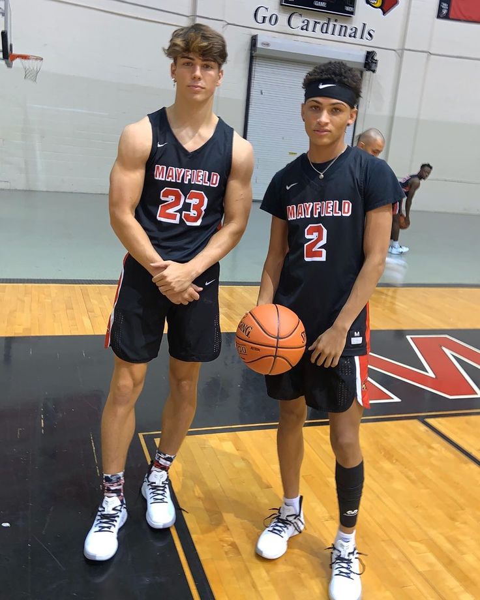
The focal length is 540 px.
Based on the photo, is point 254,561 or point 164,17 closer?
point 254,561

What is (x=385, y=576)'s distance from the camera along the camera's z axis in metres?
1.95

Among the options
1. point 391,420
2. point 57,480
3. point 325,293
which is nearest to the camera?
point 325,293

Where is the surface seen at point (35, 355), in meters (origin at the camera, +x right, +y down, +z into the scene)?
(-1.36, 0.37, 3.60)

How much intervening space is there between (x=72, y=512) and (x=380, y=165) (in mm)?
1750

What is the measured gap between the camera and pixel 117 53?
34.9 feet

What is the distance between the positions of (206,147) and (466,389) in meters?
2.68

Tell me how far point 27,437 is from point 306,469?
137 cm

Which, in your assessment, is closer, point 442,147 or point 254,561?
point 254,561

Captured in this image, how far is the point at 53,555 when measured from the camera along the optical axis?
1907 mm

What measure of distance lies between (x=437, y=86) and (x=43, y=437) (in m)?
13.2

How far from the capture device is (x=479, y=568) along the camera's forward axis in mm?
2014

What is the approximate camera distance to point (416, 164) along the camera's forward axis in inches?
532

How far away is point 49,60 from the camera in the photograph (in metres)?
10.2

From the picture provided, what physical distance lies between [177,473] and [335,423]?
98cm

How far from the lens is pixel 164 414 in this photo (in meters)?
2.25

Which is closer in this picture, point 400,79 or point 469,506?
point 469,506

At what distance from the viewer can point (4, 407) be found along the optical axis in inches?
114

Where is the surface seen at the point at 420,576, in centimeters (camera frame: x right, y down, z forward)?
(65, 100, 196)

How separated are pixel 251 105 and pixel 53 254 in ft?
23.7

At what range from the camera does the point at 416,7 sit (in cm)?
1238

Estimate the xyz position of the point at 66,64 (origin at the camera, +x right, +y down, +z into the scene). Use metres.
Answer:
(-3.33, -4.51, 10.38)

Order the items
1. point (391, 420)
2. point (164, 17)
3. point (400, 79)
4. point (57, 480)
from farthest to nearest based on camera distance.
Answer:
point (400, 79) > point (164, 17) > point (391, 420) > point (57, 480)
